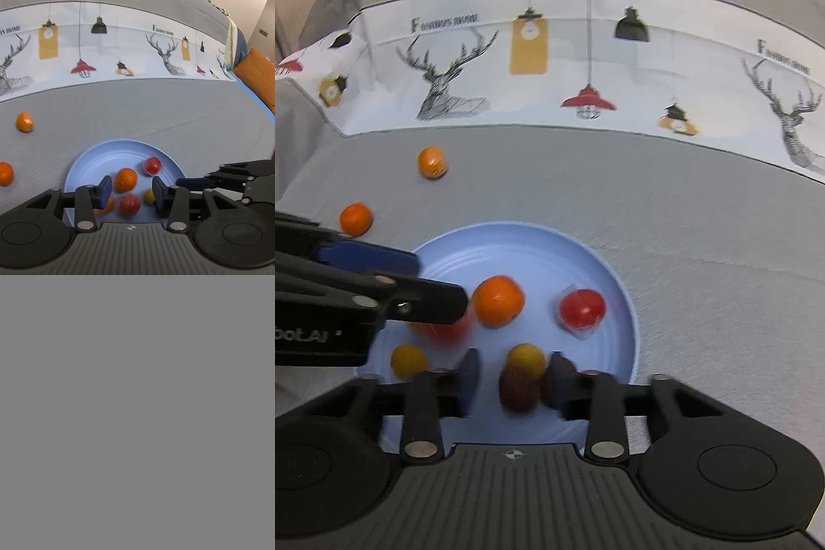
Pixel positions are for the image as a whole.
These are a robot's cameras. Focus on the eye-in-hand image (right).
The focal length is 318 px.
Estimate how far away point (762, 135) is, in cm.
35.2
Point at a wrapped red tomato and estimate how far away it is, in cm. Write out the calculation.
Location: (582, 310)
Edge pixels: (563, 328), (597, 291)
Size in pixels = √((597 − 563)² + (328 − 291)²) = 50 px
True size ≈ 3.5 cm
Depth = focal length × true size ÷ size in pixels = 318 × 3.5 ÷ 50 = 22.3 cm
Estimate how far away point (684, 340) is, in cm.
21.2
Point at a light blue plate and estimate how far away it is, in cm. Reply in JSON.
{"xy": [607, 270], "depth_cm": 22.5}
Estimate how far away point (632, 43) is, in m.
0.364
